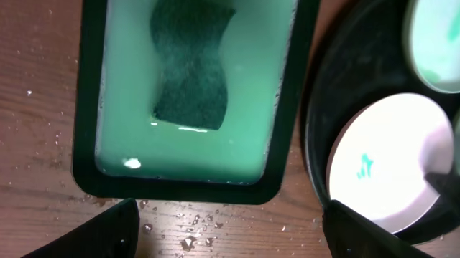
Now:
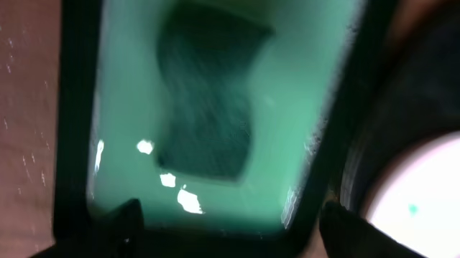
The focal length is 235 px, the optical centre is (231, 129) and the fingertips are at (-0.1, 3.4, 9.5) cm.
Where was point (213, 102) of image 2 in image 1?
[194, 64]
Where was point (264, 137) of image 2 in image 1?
[237, 95]
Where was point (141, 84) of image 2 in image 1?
[139, 54]
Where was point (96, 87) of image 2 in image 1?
[104, 60]
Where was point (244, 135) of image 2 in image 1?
[220, 92]
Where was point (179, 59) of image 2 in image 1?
[167, 33]
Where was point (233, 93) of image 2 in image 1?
[209, 59]
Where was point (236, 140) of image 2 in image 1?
[215, 96]
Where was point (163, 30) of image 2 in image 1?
[154, 12]
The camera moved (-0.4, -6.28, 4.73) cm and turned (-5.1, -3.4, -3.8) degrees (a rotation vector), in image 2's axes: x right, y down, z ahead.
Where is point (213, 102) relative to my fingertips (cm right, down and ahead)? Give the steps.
Match in image 1: (194, 64)
Lens distortion: small
Corrected for the turn = (194, 64) rotated by (5.1, 3.4, 3.8) degrees = (212, 39)
Parallax in y = 39 - 102 = -63 px
Pixels from centre = 39 - 129 = -90 px
Depth = (focal length * move down - pixels from centre * move ahead) / parallax = (235 * (-6.28) - (-90) * 4.73) / (-63) = (-1475.8 - (-425.7)) / (-63) = -1050.1 / (-63) = 16.7 cm
Right of the camera = (x - centre x) * depth / focal length = (213 - 231) * 16.7 / 235 = -1.3 cm
Down from the camera = (y - centre y) * depth / focal length = (102 - 129) * 16.7 / 235 = -1.9 cm
From the fingertips = (right, down, depth) - fingertips = (-1.3, -1.9, 16.7) - (-0.1, 3.4, 9.5) = (-1.2, -5.3, 7.2) cm
Would closing now pinch that exact spot? no
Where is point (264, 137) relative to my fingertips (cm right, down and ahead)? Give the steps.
Match in image 1: (237, 95)
Lens distortion: small
Corrected for the turn = (237, 95) rotated by (5.1, 3.4, 3.8) degrees = (254, 74)
Parallax in y = 74 - 137 = -63 px
Pixels from centre = 74 - 129 = -55 px
Depth = (focal length * move down - pixels from centre * move ahead) / parallax = (235 * (-6.28) - (-55) * 4.73) / (-63) = (-1475.8 - (-260.15)) / (-63) = -1215.65 / (-63) = 19.3 cm
Right of the camera = (x - centre x) * depth / focal length = (264 - 231) * 19.3 / 235 = 2.7 cm
Down from the camera = (y - centre y) * depth / focal length = (137 - 129) * 19.3 / 235 = 0.7 cm
From the fingertips = (right, down, depth) - fingertips = (2.7, 0.7, 19.3) - (-0.1, 3.4, 9.5) = (2.8, -2.7, 9.8) cm
Would closing now pinch that exact spot? no
